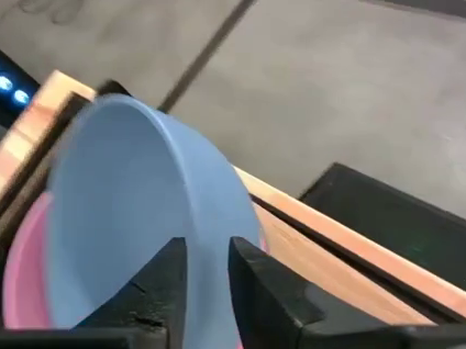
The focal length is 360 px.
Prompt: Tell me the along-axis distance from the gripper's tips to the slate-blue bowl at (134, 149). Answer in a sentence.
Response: The forward distance from the fingertips along the gripper's pointing direction to the slate-blue bowl at (134, 149) is 0.100 metres.

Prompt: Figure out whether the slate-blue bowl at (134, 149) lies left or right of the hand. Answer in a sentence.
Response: Aligning the TCP with the slate-blue bowl at (134, 149) requires a shift to the left.

